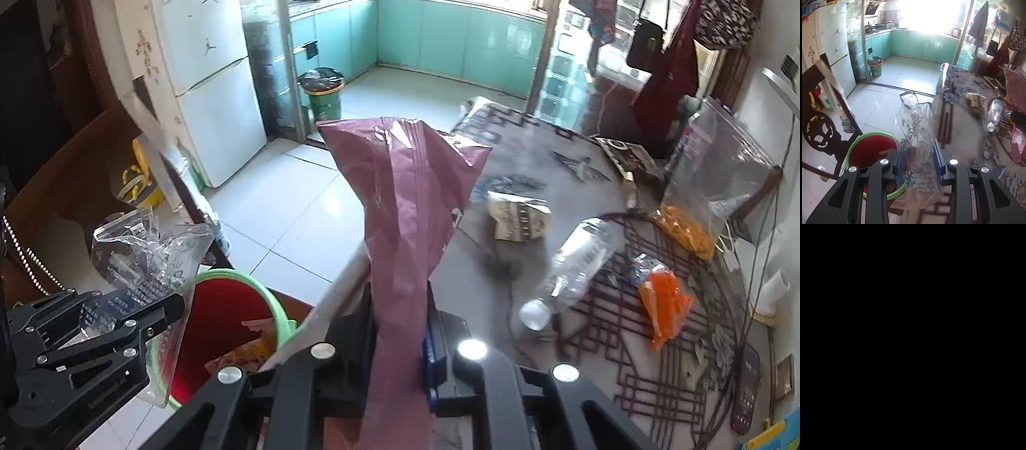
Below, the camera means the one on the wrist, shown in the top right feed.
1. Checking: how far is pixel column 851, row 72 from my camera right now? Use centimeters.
136.9 cm.
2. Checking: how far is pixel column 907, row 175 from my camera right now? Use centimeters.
7.7 cm.
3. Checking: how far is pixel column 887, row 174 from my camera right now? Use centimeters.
6.7 cm.
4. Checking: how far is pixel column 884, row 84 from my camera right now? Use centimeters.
166.5 cm.
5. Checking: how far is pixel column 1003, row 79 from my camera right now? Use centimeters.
90.5 cm.
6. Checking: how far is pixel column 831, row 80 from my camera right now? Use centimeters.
32.7 cm.
